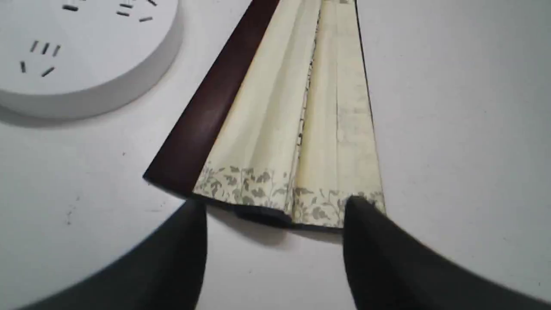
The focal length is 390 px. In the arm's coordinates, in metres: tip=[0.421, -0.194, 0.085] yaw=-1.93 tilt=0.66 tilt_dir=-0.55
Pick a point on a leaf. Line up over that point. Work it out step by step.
Leaf: pixel (247, 200)
Where the gripper would land: (243, 239)
Offset right in the image ~ 0.000 m
Offset up in the image ~ 0.020 m
Image right, in the arm's axes = (cos(yaw), sin(yaw)) = (cos(-1.93), sin(-1.93)) = (-0.352, -0.936)
Image up, in the arm's axes = (-sin(yaw), cos(yaw)) = (0.936, -0.352)
Move = offset right * image right + offset up * image up = 0.000 * (-0.352, -0.936) + 0.020 * (0.936, -0.352) = (0.019, -0.007) m
Goal = tip + move = (0.421, -0.194) + (0.019, -0.007) = (0.440, -0.201) m
Length of the move = sqrt(0.019**2 + (-0.007)**2) = 0.02025 m
Lined up before the move (within 0.02 m)? 0.02025 >= 0.02, so no
